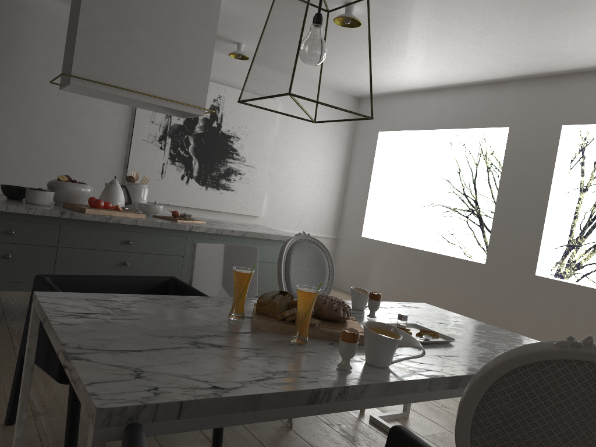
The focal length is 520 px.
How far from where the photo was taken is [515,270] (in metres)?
4.46

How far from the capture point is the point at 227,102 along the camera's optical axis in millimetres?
5448

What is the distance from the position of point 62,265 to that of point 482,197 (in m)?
4.02

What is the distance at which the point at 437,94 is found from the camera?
5.40m

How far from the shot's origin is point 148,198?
511 cm

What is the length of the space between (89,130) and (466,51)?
3371mm

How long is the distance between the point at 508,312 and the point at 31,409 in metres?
3.76

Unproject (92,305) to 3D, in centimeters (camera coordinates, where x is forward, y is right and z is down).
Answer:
(156, -62, 25)

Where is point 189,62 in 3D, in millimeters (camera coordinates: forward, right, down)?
(3590, -755, -1119)

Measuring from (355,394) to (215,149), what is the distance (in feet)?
14.7

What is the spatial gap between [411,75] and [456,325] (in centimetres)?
348

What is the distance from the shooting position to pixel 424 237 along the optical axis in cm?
588

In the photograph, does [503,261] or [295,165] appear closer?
[503,261]

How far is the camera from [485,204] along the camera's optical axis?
5263 millimetres

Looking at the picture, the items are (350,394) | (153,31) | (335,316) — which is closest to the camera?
(350,394)

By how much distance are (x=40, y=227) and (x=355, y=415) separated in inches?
79.9

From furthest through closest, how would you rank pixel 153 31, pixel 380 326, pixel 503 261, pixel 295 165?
pixel 295 165 → pixel 503 261 → pixel 153 31 → pixel 380 326

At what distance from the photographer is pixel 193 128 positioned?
528 centimetres

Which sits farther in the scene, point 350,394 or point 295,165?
point 295,165

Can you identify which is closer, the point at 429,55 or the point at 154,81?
the point at 154,81

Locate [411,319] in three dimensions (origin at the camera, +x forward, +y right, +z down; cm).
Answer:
(211, 47, 39)

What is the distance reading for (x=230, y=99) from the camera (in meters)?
5.46

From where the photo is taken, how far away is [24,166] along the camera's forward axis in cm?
452
